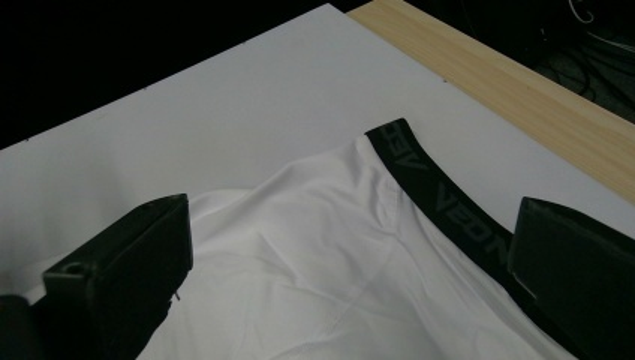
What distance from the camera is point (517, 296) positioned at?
0.621ft

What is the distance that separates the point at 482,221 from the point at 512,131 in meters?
0.095

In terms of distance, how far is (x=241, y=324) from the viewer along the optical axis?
20.5 centimetres

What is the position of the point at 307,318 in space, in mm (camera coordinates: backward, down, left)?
(-201, 86, 6)

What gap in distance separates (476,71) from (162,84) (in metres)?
0.344

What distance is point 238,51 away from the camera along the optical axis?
0.381 meters

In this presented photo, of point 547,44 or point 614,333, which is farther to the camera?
point 547,44

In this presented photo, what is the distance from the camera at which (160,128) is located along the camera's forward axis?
1.058ft

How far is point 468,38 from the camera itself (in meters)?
0.379

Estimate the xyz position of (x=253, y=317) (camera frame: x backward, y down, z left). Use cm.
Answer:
(-20.6, 8.7, 4.0)

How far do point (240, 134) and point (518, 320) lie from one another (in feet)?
0.831

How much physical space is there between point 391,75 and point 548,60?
1305 mm

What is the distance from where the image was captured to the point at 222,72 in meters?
0.363

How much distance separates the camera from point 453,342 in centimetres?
18.3

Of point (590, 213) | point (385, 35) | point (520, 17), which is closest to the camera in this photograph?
point (590, 213)

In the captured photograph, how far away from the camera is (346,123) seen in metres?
0.296

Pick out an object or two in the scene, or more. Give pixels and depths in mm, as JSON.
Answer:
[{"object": "waistband", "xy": [438, 203], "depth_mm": 234}]

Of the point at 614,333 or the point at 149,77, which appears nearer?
the point at 614,333
